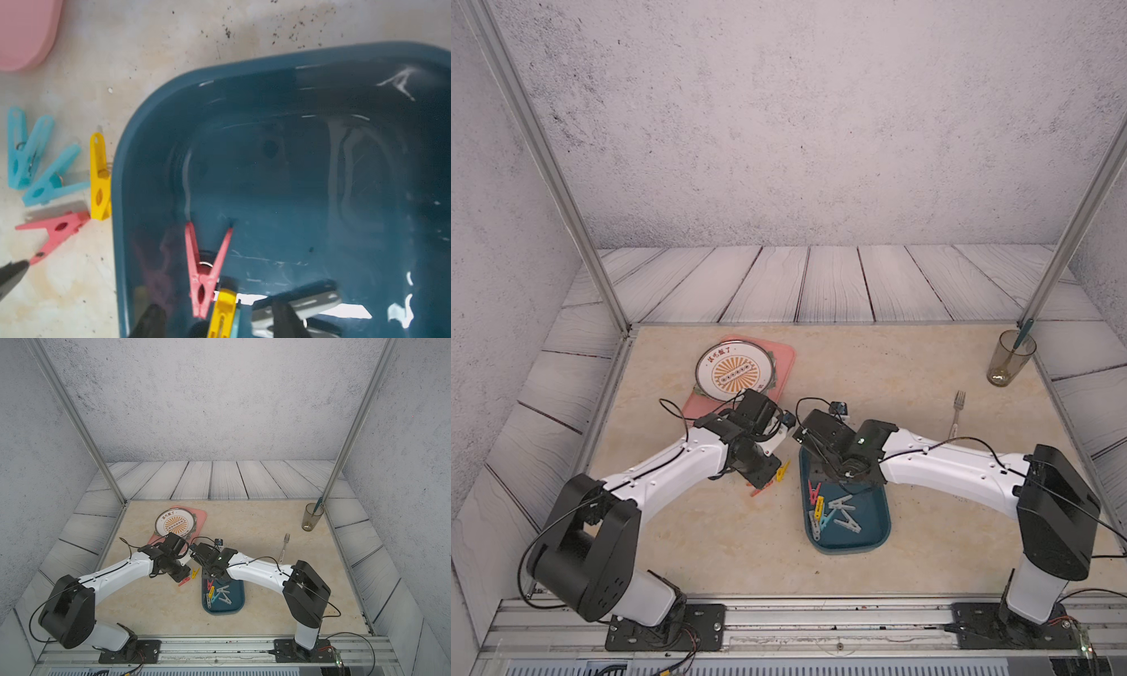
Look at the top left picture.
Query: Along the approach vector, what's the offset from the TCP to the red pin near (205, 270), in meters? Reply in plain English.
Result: The approach depth from the fingertips to the red pin near (205, 270) is about 0.066 meters.
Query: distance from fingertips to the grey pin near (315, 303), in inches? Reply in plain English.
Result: The grey pin near (315, 303) sits 4.0 inches from the gripper's fingertips.
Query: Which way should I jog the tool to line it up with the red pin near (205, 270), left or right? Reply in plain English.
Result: Relative to the end effector, the red pin near (205, 270) falls on the left.
